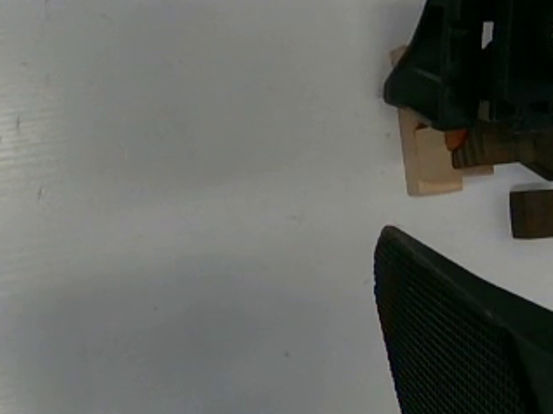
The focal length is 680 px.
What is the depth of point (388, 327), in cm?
13.5
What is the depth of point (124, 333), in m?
0.367
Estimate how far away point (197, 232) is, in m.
0.381
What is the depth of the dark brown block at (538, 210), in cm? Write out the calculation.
Actual size ≈ 3.0 cm
Edges: (538, 190), (538, 239)
Size in the image = 239 − 190 = 49 px
Distance = focal length × actual size / size in the image = 680 × 3.0 / 49 = 41.6 cm
